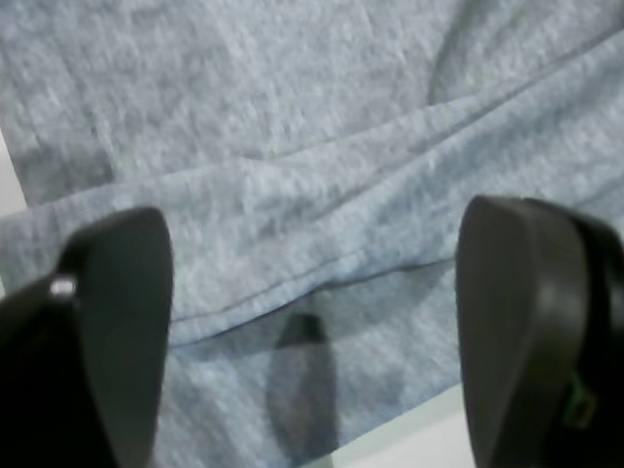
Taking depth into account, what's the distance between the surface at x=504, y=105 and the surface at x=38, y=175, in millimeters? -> It comes to 167 millimeters.
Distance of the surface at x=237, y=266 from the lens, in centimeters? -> 22.0 centimeters or so.
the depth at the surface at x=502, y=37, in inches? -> About 9.8 inches.
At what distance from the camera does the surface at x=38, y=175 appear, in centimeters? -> Estimated at 21.2 centimeters.
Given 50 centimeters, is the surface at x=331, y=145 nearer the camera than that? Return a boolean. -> True
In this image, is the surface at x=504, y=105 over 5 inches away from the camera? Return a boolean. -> True
